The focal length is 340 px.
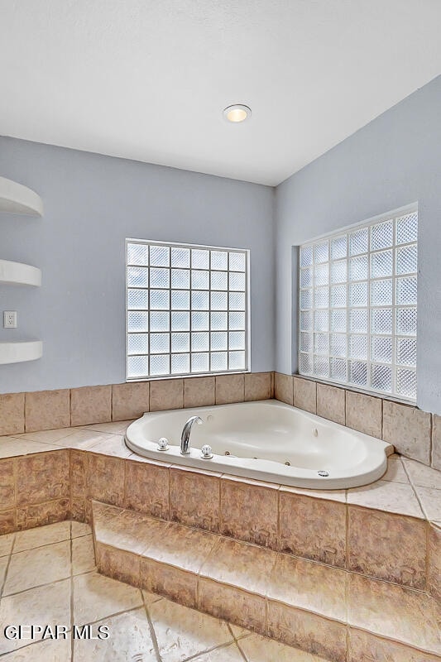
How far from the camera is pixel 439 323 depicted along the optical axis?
68.1 inches

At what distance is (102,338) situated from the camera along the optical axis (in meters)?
2.55

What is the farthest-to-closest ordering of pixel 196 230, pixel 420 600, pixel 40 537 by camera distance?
pixel 196 230, pixel 40 537, pixel 420 600

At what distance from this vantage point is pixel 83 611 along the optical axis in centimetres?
145

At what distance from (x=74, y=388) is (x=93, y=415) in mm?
242

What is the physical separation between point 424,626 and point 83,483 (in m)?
1.77

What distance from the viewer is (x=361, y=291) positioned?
2311 mm

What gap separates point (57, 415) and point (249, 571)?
163 cm

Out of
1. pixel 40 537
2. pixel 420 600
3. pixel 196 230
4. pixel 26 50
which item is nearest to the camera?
pixel 420 600

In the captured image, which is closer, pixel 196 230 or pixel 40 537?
pixel 40 537

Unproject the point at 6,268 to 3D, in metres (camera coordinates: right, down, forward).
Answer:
(-1.24, -0.36, 1.98)

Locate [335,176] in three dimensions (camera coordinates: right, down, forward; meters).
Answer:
(0.80, -1.08, 2.39)

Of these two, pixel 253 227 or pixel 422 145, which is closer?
pixel 422 145

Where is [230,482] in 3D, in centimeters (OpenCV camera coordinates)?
(5, 75, 170)

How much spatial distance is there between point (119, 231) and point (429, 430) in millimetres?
2374

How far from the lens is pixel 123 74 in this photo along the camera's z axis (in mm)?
1680

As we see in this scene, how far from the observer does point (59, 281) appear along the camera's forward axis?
2416 mm

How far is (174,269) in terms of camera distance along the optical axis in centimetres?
284

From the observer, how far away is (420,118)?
1.80 m

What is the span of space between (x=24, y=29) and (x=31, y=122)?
0.75m

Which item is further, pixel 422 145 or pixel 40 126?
pixel 40 126

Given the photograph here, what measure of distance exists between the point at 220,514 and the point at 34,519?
116cm

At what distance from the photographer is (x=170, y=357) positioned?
283 cm
